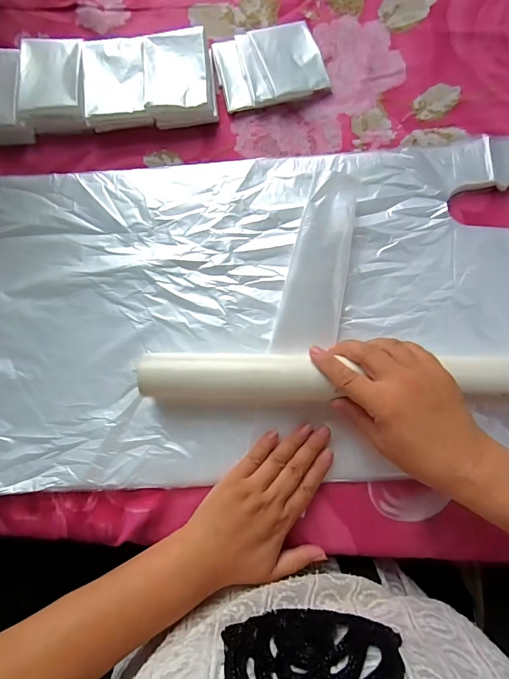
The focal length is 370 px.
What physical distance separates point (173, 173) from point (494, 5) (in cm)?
37.3

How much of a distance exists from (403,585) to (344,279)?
296mm

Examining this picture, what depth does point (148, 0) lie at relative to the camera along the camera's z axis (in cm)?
40.6

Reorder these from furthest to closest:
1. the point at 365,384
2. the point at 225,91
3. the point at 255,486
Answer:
1. the point at 225,91
2. the point at 255,486
3. the point at 365,384

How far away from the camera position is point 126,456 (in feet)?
1.13

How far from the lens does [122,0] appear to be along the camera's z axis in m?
0.41

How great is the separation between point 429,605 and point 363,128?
43.0cm

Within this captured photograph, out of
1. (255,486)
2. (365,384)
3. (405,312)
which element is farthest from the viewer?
(405,312)

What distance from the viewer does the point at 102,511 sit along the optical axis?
34.9 cm

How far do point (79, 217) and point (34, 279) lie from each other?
7.7cm

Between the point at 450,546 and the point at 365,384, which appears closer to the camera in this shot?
the point at 365,384

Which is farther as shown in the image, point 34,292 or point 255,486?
point 34,292

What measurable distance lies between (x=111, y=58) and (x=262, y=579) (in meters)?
0.51

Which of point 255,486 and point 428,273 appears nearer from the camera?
point 255,486

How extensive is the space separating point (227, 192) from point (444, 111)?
0.768 feet

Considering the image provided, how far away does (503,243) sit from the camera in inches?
13.62

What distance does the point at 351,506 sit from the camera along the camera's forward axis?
0.33 m

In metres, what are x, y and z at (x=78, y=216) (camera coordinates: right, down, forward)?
(-0.178, -0.125, 0.377)

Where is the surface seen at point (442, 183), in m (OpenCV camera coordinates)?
(0.180, -0.150, 0.357)

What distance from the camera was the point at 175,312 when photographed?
36.0 centimetres

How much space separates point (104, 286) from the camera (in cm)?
36.7

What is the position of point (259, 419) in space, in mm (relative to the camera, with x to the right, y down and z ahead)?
(5, 74, 343)

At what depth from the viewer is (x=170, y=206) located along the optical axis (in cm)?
37.3
